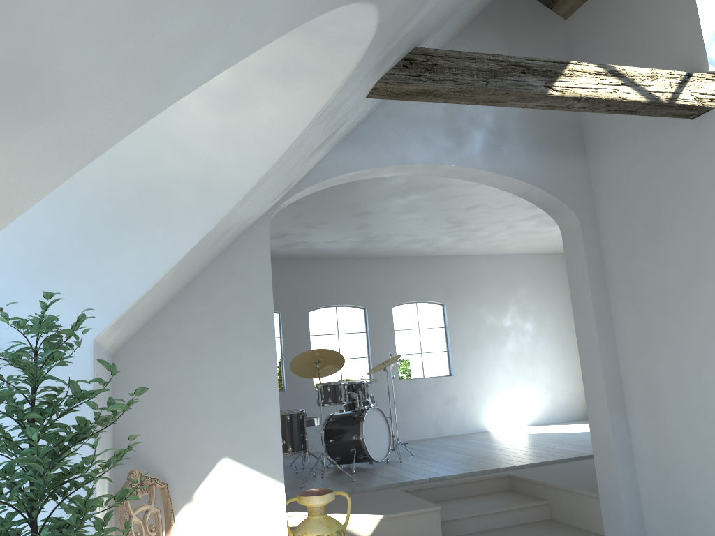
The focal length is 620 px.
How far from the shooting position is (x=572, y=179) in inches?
203

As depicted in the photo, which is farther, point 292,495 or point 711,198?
point 292,495

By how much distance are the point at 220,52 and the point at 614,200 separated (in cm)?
447

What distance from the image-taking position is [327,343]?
9.67 metres

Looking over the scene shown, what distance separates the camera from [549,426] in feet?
32.6

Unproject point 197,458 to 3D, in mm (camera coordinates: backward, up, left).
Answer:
(-3857, -1185, 994)

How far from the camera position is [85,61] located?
77 cm

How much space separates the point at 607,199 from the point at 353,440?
3792mm

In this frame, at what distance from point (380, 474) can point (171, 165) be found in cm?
490

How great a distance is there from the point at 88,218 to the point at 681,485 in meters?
4.24

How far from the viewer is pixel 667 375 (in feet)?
14.7

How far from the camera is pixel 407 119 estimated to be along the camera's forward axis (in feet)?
15.7

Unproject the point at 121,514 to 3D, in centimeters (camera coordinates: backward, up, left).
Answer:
(-318, -127, 121)

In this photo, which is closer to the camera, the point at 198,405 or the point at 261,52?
the point at 261,52

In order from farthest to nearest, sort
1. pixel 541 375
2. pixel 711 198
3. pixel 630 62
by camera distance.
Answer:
pixel 541 375
pixel 630 62
pixel 711 198

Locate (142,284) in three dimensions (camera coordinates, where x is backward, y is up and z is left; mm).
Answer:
(-2804, -74, 972)

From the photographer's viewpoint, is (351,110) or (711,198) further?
(711,198)

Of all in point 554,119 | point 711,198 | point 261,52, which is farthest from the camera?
point 554,119

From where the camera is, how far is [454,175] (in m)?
5.03

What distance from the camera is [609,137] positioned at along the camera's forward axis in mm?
4974

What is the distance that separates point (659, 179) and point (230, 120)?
3.34 m

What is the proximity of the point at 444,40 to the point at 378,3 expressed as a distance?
2.89 m

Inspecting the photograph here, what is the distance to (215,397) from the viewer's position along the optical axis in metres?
3.96
